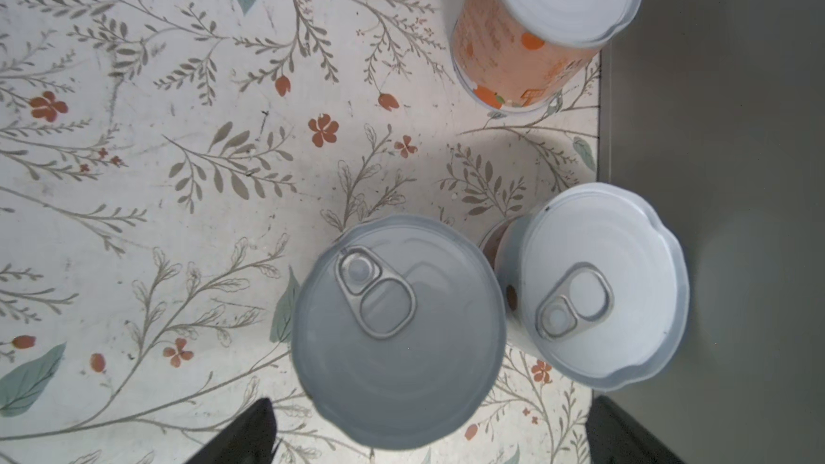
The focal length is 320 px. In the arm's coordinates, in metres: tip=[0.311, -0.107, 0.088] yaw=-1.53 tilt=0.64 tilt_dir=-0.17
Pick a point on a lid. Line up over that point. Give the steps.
Lid: pixel (398, 317)
Going straight down, the gripper lands at: (420, 398)
Gap right in the picture ≈ -0.008 m
Gap up in the picture ≈ 0.026 m
Picture right, in the arm's axes = (cos(yaw), sin(yaw)) = (cos(-1.53), sin(-1.53)) = (0.041, -0.999)
Picture up, in the arm's axes = (-sin(yaw), cos(yaw)) = (0.999, 0.041)
Move = gap right × picture right + gap up × picture up = -0.008 × (0.041, -0.999) + 0.026 × (0.999, 0.041) = (0.026, 0.009) m
Goal = tip + move = (0.311, -0.107) + (0.026, 0.009) = (0.337, -0.098) m
Distance to move = √(0.026² + 0.009²) = 0.028 m
Lined up before moving (within 0.02 m)? 0.028 ≥ 0.02, so no
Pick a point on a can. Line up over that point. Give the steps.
Can: pixel (549, 1)
Going straight down, the gripper lands at: (420, 398)
Gap right in the picture ≈ 0.055 m
Gap up in the picture ≈ 0.150 m
Picture right, in the arm's axes = (cos(yaw), sin(yaw)) = (cos(-1.53), sin(-1.53)) = (0.041, -0.999)
Picture up, in the arm's axes = (-sin(yaw), cos(yaw)) = (0.999, 0.041)
Move = gap right × picture right + gap up × picture up = 0.055 × (0.041, -0.999) + 0.150 × (0.999, 0.041) = (0.152, -0.049) m
Goal = tip + move = (0.311, -0.107) + (0.152, -0.049) = (0.463, -0.156) m
Distance to move = √(0.152² + (-0.049)²) = 0.160 m
Lined up before moving (within 0.02 m)? 0.160 ≥ 0.02, so no
